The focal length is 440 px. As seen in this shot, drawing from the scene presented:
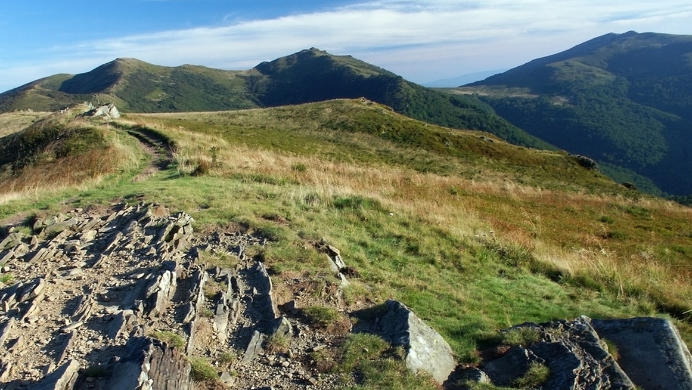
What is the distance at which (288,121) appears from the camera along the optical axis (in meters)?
45.1

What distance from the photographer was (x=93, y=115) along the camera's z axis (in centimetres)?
2903

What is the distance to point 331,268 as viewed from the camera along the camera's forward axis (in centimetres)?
734

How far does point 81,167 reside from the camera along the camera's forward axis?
1558cm

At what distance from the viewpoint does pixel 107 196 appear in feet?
34.8

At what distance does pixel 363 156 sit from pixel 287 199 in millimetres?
21260

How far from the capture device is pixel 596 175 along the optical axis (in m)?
41.7

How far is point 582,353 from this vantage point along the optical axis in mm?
4996

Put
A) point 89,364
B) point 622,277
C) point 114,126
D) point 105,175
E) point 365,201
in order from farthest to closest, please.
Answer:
point 114,126 > point 105,175 > point 365,201 > point 622,277 > point 89,364

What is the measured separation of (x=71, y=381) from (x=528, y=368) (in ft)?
15.0

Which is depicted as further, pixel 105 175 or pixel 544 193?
pixel 544 193

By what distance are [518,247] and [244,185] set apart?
23.8 feet

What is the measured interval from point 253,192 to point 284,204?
47.2 inches

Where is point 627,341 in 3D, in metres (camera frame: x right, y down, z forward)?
(3.43, 1.79, 5.39)

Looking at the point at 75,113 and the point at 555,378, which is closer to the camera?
the point at 555,378

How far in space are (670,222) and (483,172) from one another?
14.2 m

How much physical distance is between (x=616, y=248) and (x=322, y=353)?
1116 cm

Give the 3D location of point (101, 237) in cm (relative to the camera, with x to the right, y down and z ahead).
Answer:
(-434, 75, 777)

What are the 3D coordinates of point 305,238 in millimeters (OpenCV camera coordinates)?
(-771, 831, 8373)

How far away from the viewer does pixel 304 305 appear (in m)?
6.12

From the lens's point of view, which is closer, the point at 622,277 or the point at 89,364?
the point at 89,364

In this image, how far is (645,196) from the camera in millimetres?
30531

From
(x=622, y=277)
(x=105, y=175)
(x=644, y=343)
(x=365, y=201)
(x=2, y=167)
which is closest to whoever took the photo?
(x=644, y=343)
